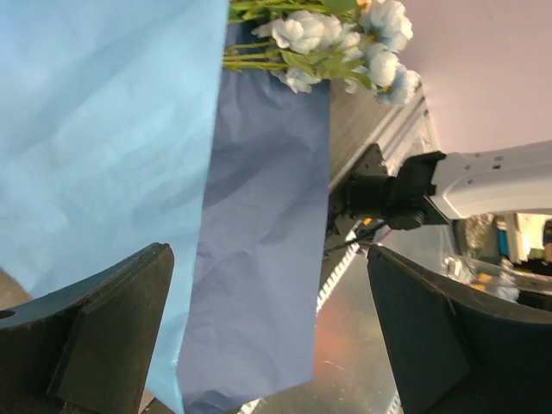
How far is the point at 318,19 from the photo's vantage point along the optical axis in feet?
1.154

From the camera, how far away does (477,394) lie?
72mm

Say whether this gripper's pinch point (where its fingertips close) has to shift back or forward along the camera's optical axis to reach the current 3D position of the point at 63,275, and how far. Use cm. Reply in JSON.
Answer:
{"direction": "forward", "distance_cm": 9.4}

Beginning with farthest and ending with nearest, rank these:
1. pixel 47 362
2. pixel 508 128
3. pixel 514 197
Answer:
pixel 508 128, pixel 514 197, pixel 47 362

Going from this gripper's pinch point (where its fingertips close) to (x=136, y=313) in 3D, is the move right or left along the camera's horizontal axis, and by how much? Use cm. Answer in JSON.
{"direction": "left", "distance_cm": 4.3}

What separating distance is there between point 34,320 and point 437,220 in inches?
15.96

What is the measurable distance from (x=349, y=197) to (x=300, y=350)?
21.9cm

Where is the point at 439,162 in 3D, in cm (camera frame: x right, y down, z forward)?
(18.9, -5.4, 39.1)

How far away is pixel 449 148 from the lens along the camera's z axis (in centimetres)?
70.2

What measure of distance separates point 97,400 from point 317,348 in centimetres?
43.4

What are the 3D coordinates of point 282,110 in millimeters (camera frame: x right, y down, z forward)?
(7, -116, 402)

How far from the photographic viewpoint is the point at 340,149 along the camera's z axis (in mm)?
487

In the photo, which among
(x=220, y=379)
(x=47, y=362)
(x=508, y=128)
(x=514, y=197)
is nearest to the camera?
(x=47, y=362)

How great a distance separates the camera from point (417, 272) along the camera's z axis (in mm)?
106

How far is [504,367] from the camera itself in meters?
0.062

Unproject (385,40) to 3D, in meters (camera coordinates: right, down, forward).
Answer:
(0.126, -0.195, 0.388)

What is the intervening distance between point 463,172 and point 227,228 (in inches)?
10.15

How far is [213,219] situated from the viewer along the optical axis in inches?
13.59

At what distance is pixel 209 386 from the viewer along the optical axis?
0.340 metres

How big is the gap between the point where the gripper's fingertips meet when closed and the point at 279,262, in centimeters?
26.7

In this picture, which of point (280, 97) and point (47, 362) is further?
point (280, 97)

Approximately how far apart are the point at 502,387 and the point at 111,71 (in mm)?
250

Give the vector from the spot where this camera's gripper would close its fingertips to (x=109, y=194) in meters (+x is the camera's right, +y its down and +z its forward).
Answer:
(-0.115, -0.028, 0.089)

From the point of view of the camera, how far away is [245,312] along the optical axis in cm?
37.6

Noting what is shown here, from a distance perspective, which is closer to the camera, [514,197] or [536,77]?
[514,197]

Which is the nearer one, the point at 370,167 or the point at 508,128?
the point at 370,167

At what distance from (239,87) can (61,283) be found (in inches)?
9.59
